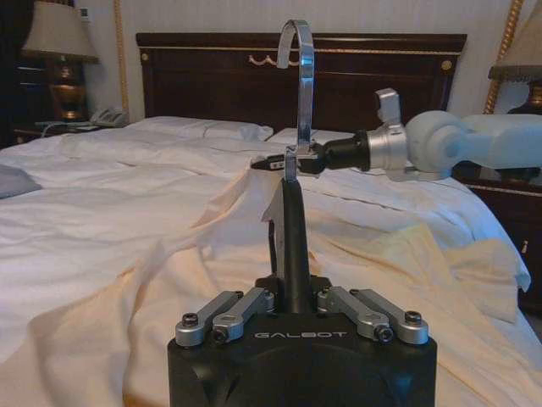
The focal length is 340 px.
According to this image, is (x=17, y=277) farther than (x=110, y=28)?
No

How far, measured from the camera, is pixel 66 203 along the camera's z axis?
0.772 metres

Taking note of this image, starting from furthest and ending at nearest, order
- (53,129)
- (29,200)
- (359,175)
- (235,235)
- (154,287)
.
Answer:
(53,129) > (359,175) > (29,200) > (235,235) > (154,287)

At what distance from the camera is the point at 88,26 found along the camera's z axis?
7.726ft

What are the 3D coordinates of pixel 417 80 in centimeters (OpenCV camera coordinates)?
(76.7, -67.6, 176.0)

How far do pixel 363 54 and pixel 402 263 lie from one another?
1.569 meters

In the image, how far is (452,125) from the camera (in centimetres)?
49.1

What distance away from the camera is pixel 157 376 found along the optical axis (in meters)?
0.337

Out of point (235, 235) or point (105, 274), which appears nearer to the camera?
point (105, 274)

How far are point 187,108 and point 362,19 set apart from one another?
120.3 cm

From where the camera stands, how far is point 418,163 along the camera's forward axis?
51.7 centimetres

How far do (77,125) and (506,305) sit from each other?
2439mm

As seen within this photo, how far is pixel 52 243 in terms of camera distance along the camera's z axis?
22.43 inches

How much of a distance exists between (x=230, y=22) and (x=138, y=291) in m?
2.013

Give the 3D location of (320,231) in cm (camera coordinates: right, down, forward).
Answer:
(10.2, 5.0, 72.1)

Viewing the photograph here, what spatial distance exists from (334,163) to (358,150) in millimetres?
41

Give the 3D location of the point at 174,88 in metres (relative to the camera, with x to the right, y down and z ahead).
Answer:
(-0.665, -0.799, 2.231)

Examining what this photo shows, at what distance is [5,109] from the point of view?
2959 mm

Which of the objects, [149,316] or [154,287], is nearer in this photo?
[149,316]

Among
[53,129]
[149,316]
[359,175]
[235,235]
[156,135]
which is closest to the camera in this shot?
[149,316]

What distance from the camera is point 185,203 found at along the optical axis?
32.75 inches

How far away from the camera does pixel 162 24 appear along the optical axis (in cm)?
217.3

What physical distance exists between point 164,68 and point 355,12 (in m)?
1.237
